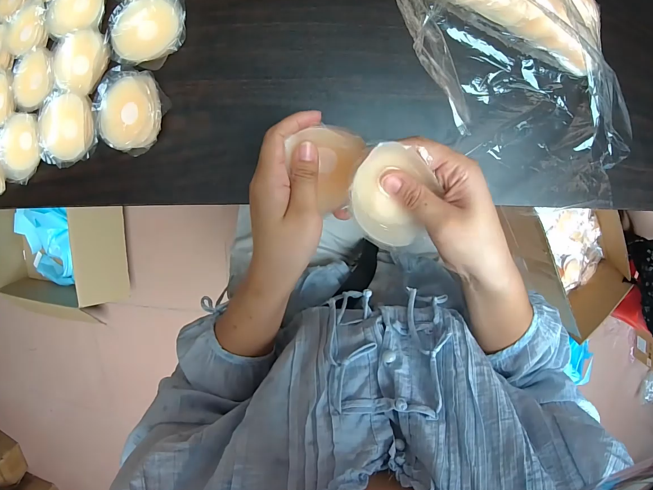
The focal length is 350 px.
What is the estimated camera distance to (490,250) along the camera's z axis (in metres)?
0.219

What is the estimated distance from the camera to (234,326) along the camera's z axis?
0.911 feet

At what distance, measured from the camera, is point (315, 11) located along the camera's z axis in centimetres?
26.4

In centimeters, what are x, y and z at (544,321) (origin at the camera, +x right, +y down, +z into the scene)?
(20.8, 7.4, 27.5)

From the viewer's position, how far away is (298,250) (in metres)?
0.245

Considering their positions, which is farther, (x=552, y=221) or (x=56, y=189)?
(x=552, y=221)

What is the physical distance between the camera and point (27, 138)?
0.255m

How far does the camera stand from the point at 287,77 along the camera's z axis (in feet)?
0.916

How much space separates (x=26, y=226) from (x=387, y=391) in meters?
1.396

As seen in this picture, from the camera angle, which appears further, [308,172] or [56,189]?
[56,189]

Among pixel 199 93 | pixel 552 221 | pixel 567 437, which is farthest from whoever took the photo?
pixel 552 221

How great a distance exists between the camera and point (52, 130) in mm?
242

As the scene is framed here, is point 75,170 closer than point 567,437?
No

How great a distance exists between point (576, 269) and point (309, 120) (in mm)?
943

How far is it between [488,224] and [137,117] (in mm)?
296

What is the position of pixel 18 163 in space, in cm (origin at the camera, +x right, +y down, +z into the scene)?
(-33.0, -8.4, 25.6)

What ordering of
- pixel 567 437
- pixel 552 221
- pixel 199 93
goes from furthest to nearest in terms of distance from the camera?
pixel 552 221 > pixel 199 93 > pixel 567 437

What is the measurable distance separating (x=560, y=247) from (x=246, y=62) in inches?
36.75

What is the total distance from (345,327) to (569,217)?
2.706ft

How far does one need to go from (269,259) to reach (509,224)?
74.5 cm

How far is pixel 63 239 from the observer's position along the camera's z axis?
987mm

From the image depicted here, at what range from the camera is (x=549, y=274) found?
732 mm

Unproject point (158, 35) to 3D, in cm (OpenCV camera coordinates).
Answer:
(-14.5, -18.6, 23.9)
